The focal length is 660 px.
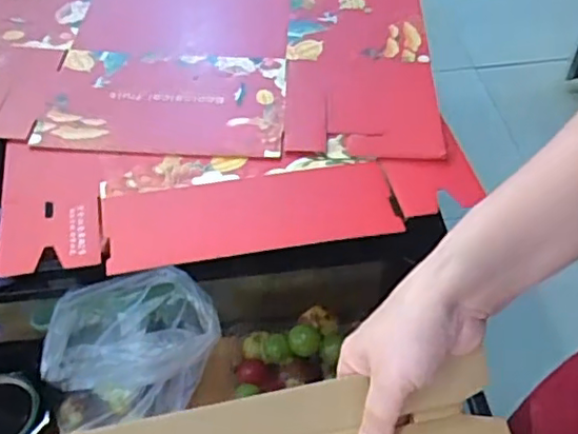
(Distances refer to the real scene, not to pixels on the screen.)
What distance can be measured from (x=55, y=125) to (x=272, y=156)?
20.3 centimetres

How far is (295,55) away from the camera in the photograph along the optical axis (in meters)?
0.685

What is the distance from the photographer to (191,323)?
0.610m

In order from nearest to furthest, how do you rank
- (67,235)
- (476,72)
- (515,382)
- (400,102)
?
1. (67,235)
2. (400,102)
3. (515,382)
4. (476,72)

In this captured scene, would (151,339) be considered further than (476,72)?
No

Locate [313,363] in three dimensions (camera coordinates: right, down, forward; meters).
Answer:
(0.023, 0.142, 0.639)

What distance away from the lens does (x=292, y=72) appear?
669 millimetres

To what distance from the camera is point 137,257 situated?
50.3 cm

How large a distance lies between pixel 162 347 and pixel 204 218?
13.2 cm

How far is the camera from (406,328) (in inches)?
14.95

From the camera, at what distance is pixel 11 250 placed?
50.3 centimetres

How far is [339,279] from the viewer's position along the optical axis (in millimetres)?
702

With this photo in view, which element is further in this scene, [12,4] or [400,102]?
[12,4]

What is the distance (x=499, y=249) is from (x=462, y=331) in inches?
2.09

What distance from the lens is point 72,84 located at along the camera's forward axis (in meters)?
0.636

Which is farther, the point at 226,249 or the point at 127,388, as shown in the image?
the point at 127,388

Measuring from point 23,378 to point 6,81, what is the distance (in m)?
0.303

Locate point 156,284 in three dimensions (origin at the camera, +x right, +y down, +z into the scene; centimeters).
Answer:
(-12.3, 6.3, 60.0)

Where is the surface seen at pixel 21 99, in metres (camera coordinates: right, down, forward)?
(-0.256, -0.113, 0.615)

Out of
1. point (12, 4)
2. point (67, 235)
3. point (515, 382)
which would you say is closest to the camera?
point (67, 235)

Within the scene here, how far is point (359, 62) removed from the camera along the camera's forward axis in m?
0.688

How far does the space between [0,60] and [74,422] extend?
1.201ft

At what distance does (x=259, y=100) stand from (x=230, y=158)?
89mm
